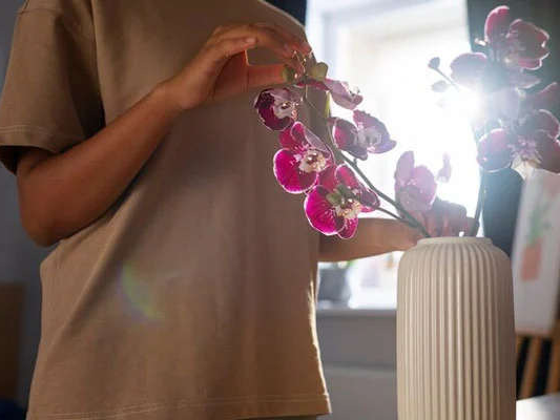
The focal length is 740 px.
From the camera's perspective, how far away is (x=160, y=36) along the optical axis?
0.94m

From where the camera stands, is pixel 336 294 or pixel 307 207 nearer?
pixel 307 207

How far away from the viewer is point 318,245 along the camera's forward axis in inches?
42.5

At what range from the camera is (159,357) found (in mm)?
855

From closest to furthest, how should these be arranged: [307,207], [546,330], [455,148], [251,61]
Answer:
[307,207] < [251,61] < [546,330] < [455,148]

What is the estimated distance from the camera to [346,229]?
26.7 inches

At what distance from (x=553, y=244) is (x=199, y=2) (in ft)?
5.81

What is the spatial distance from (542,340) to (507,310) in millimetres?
2124

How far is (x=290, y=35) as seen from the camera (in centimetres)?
72

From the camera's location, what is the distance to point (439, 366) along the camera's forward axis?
0.62 metres

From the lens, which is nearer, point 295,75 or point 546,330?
point 295,75

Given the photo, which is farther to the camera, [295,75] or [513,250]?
[513,250]

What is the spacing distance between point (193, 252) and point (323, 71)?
325mm

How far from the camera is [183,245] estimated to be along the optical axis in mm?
886

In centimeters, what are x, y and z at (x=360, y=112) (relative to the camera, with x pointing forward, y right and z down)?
(68, 7, -9)

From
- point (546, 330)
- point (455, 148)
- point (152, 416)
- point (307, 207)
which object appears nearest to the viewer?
point (307, 207)

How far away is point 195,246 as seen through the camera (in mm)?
887

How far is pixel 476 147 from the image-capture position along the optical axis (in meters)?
0.70

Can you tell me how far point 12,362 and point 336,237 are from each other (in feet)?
11.0

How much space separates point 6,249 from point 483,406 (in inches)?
151

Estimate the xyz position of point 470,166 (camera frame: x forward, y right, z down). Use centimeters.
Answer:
(309, 81, -19)

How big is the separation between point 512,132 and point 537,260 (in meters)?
1.91

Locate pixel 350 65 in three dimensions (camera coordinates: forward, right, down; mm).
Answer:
(3646, 350, -718)
